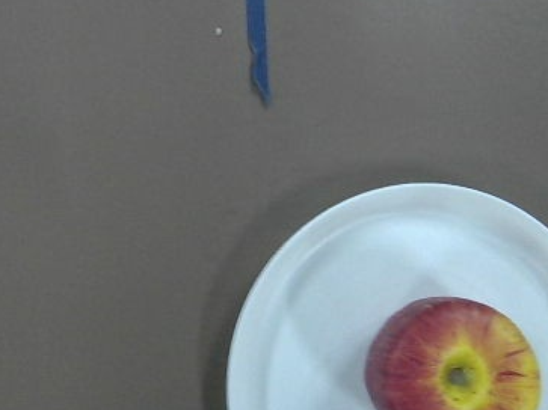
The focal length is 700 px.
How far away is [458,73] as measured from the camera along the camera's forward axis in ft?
1.20

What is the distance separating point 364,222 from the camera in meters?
0.34

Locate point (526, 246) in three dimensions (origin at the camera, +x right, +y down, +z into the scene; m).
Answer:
(0.123, 0.020, 0.347)

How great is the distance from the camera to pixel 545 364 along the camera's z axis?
0.35 m

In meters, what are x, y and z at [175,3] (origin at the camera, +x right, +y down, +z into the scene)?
(-0.050, -0.103, 0.354)

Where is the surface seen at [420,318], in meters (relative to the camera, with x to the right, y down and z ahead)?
(0.061, 0.047, 0.295)

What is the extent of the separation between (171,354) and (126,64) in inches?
5.74

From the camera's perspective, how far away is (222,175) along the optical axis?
350 millimetres

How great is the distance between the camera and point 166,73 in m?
0.35

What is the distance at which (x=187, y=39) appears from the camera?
0.35 metres

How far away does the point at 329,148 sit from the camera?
0.36m

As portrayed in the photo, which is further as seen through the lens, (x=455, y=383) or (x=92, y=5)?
(x=92, y=5)

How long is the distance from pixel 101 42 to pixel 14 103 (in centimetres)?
5.3

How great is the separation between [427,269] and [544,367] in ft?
0.24

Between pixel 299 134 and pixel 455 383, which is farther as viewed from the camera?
pixel 299 134

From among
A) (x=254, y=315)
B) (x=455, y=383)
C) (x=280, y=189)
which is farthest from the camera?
(x=280, y=189)

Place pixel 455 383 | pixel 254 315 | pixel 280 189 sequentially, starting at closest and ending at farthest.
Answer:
pixel 455 383
pixel 254 315
pixel 280 189

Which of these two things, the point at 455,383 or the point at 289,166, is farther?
the point at 289,166

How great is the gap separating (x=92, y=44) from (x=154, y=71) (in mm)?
34

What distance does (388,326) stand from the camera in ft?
1.06

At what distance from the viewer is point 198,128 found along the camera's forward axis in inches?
13.79

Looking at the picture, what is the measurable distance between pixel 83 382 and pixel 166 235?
7.9cm

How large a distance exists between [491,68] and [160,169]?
7.04 inches
